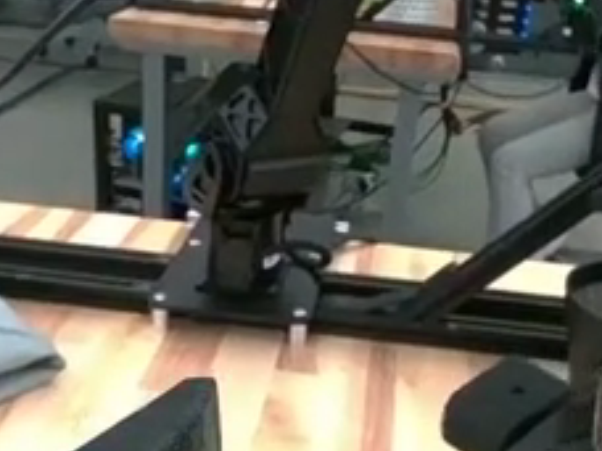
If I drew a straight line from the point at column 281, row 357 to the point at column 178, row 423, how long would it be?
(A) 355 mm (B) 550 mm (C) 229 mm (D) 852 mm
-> (B) 550 mm
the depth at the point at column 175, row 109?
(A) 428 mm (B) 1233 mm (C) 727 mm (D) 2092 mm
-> (D) 2092 mm
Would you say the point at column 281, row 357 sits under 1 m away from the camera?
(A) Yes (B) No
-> (A) Yes
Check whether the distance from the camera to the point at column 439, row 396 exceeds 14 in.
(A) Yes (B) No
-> (A) Yes
